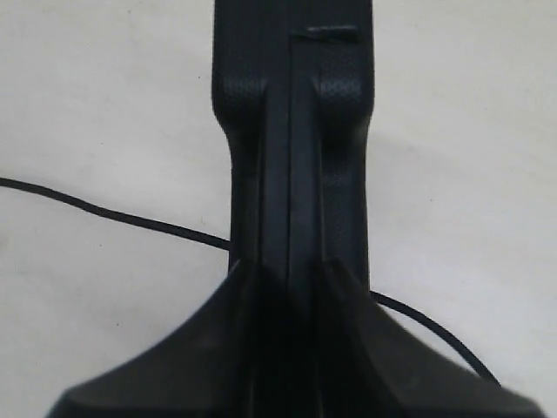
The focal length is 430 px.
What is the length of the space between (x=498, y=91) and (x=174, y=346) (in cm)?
37.5

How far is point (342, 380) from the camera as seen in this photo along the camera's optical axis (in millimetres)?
61

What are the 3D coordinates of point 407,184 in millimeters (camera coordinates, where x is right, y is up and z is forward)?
(108, 6, 355)

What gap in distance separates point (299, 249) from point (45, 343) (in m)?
0.311

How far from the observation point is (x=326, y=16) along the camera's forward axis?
143mm

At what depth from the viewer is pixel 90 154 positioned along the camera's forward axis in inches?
14.74

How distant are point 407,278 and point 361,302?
267 millimetres

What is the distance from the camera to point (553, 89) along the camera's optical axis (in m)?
0.366

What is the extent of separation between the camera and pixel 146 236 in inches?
14.03

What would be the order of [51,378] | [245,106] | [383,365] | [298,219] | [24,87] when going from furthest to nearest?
[24,87] → [51,378] → [245,106] → [298,219] → [383,365]

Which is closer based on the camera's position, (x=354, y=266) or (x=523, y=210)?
(x=354, y=266)

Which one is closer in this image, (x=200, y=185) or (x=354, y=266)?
(x=354, y=266)

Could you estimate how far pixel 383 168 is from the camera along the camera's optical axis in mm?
359

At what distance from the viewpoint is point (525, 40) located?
1.236 feet

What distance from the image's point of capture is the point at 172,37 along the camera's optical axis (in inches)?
15.59

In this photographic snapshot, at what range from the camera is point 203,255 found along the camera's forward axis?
351 millimetres

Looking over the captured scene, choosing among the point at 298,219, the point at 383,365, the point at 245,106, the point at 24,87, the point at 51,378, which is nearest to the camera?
the point at 383,365

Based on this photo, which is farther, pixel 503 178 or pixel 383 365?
pixel 503 178

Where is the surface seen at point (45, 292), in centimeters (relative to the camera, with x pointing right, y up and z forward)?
(-18.8, -8.1, 35.0)

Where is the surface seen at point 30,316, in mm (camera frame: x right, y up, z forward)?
(-197, -100, 347)

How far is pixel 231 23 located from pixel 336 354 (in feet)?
0.376

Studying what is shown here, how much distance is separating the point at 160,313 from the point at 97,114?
183 mm

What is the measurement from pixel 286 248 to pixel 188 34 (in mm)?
332
